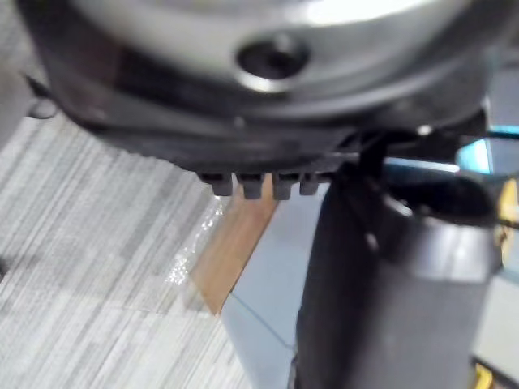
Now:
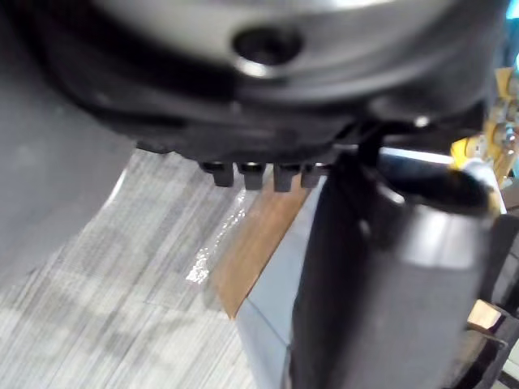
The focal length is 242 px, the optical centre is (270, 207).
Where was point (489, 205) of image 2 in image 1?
on the gripper
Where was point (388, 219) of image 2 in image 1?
on the gripper
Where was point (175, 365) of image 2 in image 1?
[156, 371]
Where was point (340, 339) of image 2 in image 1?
on the gripper
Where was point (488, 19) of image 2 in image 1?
on the gripper
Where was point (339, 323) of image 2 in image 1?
on the gripper
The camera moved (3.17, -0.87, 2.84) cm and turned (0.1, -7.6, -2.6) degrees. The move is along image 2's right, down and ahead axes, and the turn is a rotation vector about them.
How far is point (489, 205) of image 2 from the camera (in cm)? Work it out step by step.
Same point in image 1: it moves with the camera, so can't triangulate
Depth ≈ 4.6 cm
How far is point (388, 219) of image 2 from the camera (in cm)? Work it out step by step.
Same point in image 1: it moves with the camera, so can't triangulate
Depth ≈ 4.7 cm
